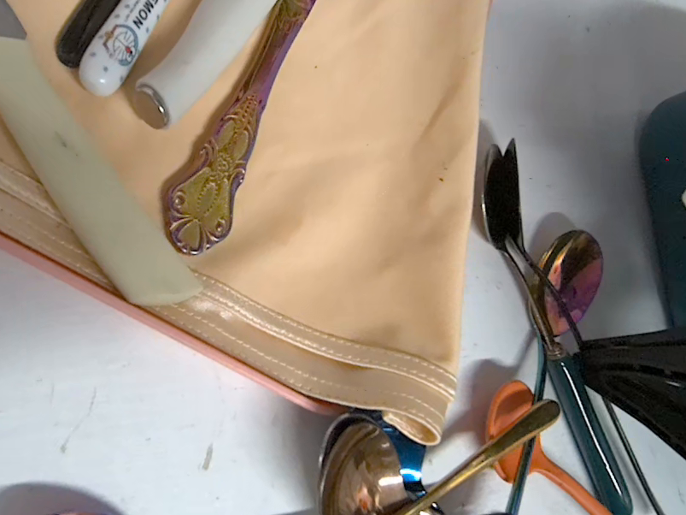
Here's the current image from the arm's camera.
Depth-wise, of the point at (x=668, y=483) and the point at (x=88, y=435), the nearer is the point at (x=88, y=435).
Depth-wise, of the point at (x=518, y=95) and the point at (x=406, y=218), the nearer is the point at (x=406, y=218).
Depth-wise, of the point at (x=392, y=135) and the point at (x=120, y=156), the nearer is the point at (x=120, y=156).
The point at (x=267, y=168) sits 226 millimeters from the camera.
